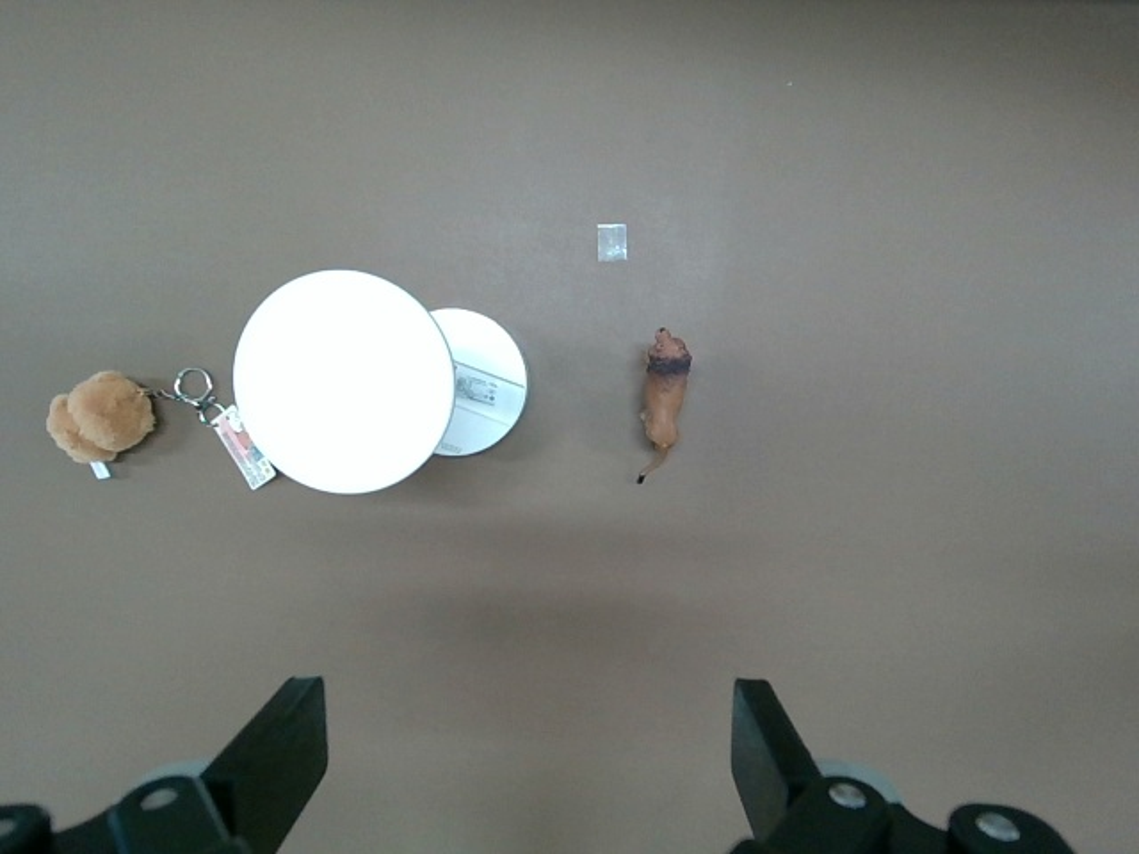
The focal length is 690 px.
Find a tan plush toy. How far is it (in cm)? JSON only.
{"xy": [104, 417], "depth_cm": 54.2}
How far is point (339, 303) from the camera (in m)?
0.35
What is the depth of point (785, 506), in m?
0.59
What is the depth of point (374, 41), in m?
0.55
